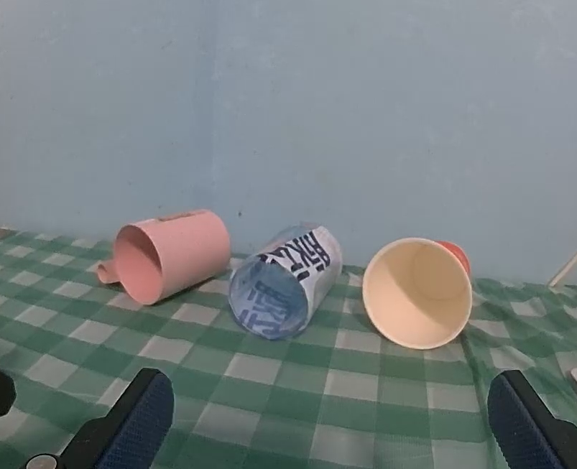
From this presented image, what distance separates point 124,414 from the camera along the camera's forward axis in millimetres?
87

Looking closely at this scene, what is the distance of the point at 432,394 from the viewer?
0.276m

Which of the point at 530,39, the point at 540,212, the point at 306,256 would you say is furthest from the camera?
the point at 540,212

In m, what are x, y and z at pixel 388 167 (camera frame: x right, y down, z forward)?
(0.106, -0.073, 0.466)

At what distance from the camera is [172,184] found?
516 millimetres

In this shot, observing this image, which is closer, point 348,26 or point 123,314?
point 123,314

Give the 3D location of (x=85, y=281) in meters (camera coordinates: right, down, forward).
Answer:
(-0.213, 0.045, 0.427)

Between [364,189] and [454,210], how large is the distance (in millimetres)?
102

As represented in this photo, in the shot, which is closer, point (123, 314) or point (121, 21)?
point (123, 314)

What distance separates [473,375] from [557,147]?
0.947ft

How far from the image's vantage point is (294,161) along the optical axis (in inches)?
18.98

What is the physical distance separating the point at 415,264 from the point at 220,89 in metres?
0.287

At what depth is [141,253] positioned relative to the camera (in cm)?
42.1

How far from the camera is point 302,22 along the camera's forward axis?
436mm

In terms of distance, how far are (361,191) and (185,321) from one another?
23.5cm

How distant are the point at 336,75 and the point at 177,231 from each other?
9.02 inches

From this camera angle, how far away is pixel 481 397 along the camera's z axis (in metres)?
0.267

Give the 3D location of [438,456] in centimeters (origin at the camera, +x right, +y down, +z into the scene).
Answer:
(8.3, 12.6, 21.9)

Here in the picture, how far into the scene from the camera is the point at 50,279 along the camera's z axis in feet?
1.397

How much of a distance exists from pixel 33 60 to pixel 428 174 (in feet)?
1.745

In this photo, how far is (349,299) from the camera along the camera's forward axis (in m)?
0.416

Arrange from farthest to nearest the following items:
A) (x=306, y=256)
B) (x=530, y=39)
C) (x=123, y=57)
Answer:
(x=123, y=57) → (x=530, y=39) → (x=306, y=256)

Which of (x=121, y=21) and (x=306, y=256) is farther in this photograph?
(x=121, y=21)
